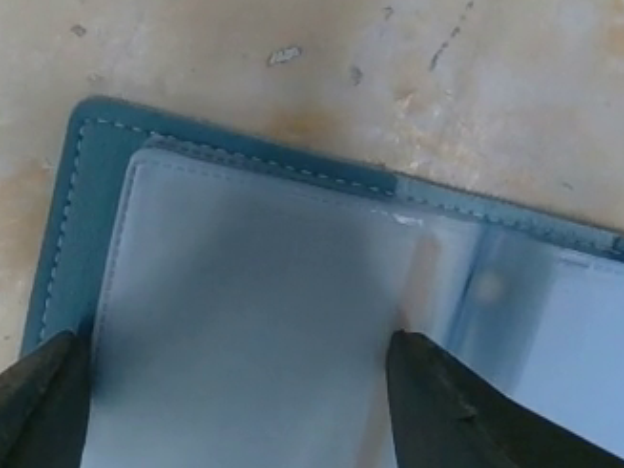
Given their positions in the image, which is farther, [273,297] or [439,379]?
[273,297]

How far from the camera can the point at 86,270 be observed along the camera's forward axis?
14.6 centimetres

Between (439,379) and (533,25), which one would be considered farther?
(533,25)

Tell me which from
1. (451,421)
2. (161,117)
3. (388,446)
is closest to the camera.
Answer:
(451,421)

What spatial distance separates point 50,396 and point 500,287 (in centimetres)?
8.5

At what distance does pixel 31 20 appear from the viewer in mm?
135

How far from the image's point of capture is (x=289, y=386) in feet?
0.517

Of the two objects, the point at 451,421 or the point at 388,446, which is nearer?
the point at 451,421

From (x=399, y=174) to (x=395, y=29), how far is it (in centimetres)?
2.5

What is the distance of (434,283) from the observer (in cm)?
15.6

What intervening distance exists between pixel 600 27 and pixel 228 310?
0.083 meters

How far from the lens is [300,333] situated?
15.5 centimetres

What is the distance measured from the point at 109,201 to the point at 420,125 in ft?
0.186

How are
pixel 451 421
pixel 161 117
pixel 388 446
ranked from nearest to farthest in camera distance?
pixel 451 421
pixel 161 117
pixel 388 446

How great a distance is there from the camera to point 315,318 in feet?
0.507

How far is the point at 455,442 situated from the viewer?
0.101m

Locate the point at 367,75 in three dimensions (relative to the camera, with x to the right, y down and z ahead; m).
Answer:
(0.009, -0.028, 0.145)

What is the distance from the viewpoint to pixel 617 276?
0.160 m

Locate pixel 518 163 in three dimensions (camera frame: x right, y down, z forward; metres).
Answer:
(0.037, -0.013, 0.153)

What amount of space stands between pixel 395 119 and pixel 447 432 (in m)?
0.062

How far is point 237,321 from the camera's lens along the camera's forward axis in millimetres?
153

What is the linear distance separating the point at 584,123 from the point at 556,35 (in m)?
0.017

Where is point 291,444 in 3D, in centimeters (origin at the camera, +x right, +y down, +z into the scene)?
(-0.4, 4.1, 16.1)
